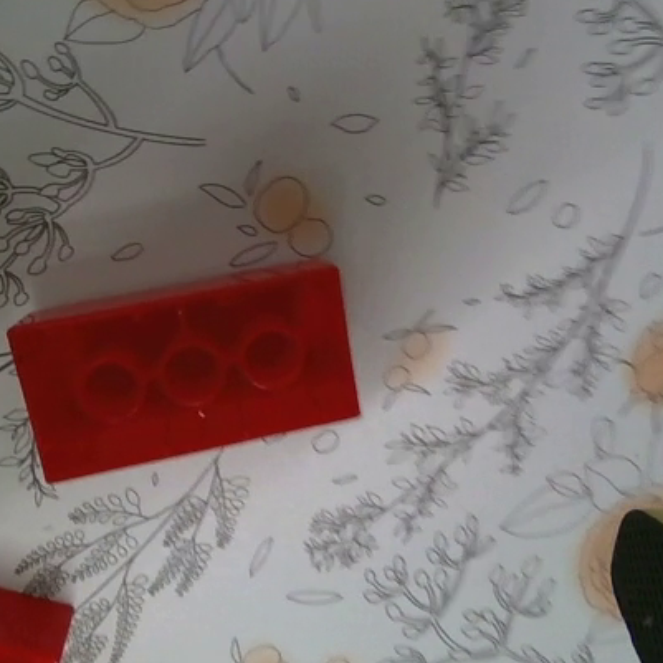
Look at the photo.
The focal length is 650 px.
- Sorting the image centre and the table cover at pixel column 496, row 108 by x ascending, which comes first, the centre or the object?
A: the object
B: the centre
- B
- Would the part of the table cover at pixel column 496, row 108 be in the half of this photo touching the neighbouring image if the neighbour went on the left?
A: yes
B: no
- B
